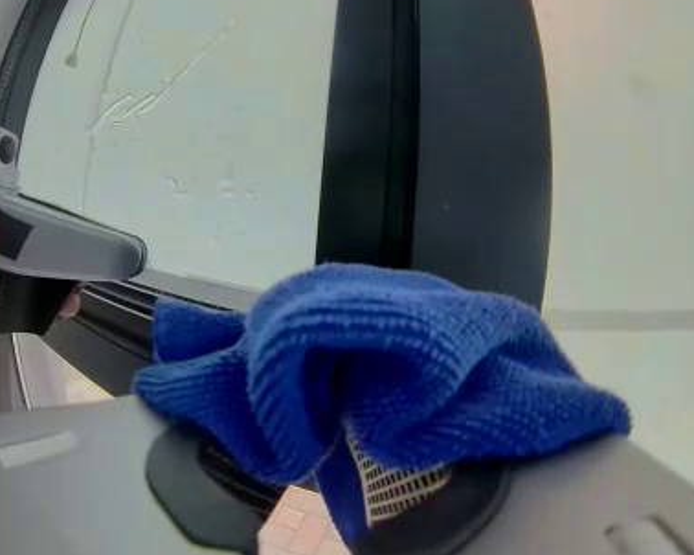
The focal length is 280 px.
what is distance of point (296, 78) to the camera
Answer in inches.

8.4 in.

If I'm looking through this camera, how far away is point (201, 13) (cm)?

22.0 cm.

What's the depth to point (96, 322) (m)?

0.215 m.

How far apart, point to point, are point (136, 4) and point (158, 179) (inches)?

13.3 in.

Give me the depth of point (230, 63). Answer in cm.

22.3 cm.

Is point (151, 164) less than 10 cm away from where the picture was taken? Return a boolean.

False

